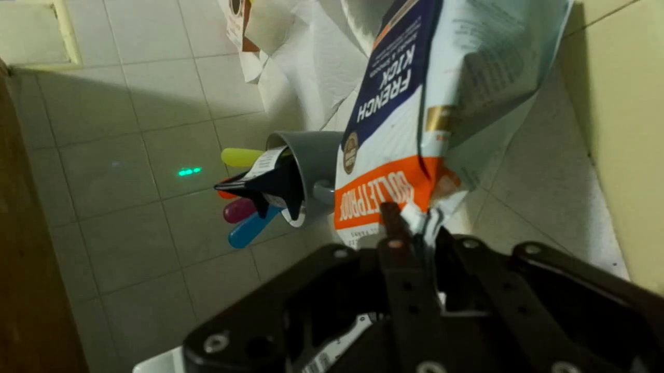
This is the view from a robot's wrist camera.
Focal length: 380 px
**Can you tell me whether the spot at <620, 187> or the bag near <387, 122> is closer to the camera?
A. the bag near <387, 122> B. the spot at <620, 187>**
A

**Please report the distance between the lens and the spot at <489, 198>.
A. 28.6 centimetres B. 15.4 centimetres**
A

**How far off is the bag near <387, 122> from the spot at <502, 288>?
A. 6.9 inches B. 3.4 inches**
B

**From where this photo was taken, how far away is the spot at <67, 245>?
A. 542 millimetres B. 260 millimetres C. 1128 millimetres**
A

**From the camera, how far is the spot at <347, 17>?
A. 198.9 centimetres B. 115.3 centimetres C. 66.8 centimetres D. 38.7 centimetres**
D

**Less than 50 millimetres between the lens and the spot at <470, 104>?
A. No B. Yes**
A

